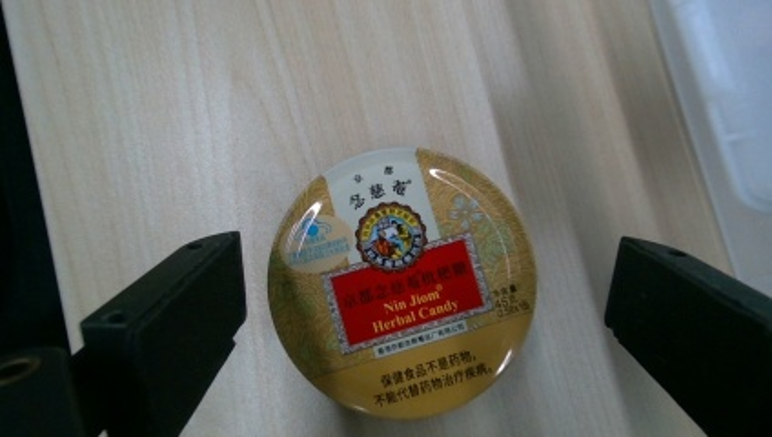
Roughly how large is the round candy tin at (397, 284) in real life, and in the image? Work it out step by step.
Real span ≈ 7.0 cm
Opposite edges: (276, 330), (525, 236)
Span in pixels = √((525 − 276)² + (330 − 236)²) = 266 px
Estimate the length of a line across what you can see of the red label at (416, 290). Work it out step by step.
Real span ≈ 3.8 cm
Opposite edges: (338, 313), (478, 273)
Span in pixels = √((478 − 338)² + (313 − 273)²) = 146 px
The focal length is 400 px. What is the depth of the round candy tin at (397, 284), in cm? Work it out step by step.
Distance from the camera = focal length × real span ÷ span in pixels = 400 × 7.0 ÷ 266 = 10.5 cm
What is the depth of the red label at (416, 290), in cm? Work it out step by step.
Distance from the camera = focal length × real span ÷ span in pixels = 400 × 3.8 ÷ 146 = 10.4 cm
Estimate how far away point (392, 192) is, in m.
0.106
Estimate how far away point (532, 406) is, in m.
0.123
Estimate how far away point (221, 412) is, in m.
0.121
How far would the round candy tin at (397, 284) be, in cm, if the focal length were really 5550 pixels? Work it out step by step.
Distance from the camera = focal length × real span ÷ span in pixels = 5550 × 7.0 ÷ 266 = 146.1 cm
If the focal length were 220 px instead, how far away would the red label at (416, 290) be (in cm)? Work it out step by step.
Distance from the camera = focal length × real span ÷ span in pixels = 220 × 3.8 ÷ 146 = 5.7 cm
